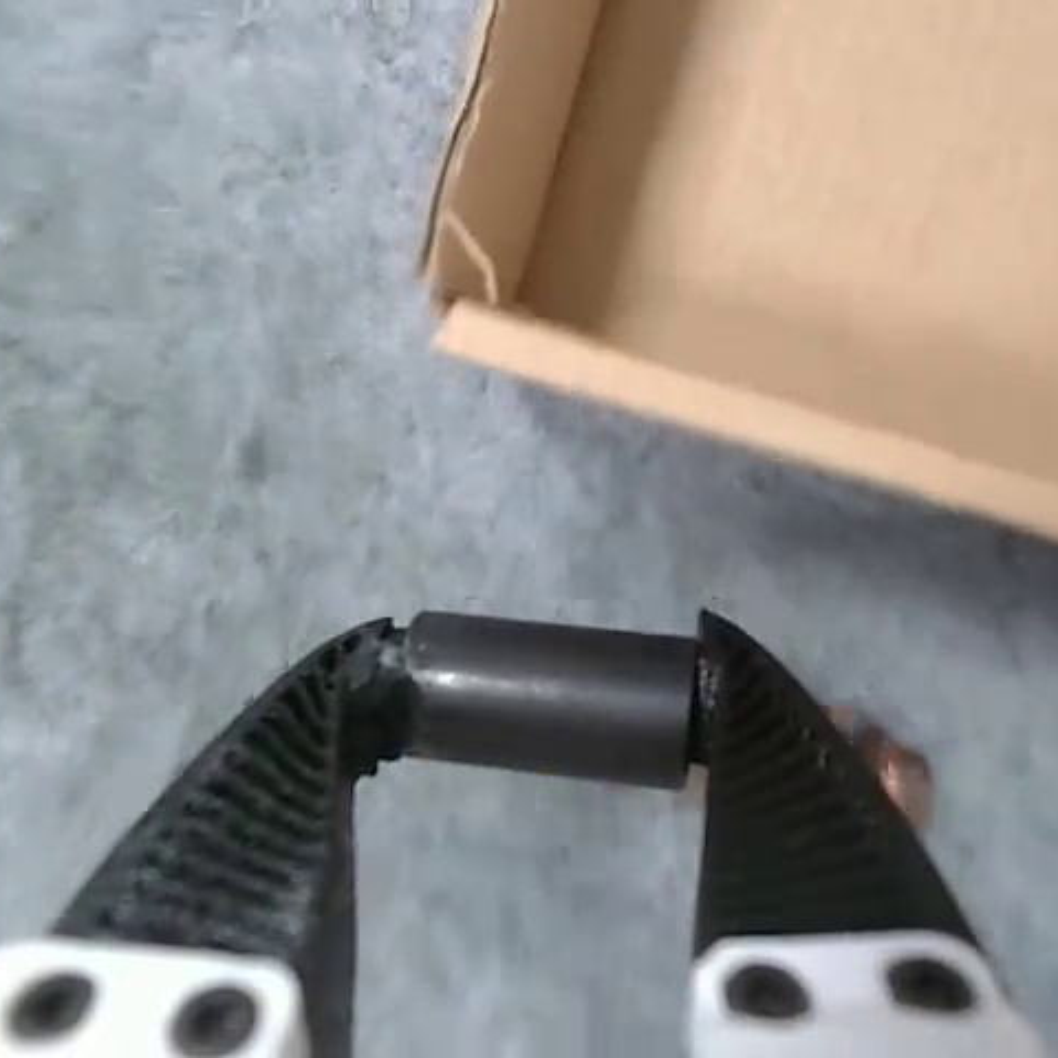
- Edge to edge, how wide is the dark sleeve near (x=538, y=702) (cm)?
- around 1.7 centimetres
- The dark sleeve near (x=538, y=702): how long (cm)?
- around 3.2 centimetres
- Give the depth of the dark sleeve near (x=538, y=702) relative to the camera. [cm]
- around 11.3 centimetres
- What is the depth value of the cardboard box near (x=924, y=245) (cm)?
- around 14.1 centimetres
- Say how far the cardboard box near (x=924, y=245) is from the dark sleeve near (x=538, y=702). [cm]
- around 8.5 centimetres
